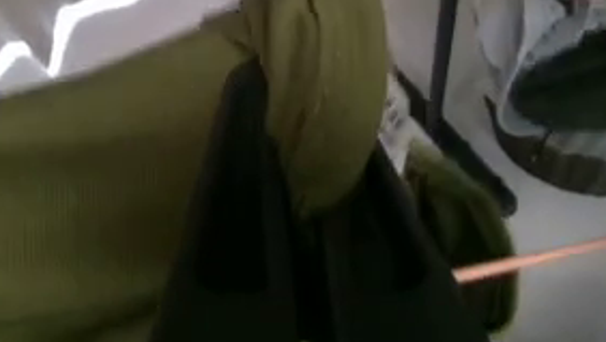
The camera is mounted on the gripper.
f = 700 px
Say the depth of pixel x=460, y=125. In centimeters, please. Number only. 130.8
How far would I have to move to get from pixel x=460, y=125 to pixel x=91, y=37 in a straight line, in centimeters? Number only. 79.8
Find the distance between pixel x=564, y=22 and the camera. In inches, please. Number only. 32.1
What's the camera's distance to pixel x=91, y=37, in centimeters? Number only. 147.6
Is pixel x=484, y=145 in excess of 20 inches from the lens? Yes
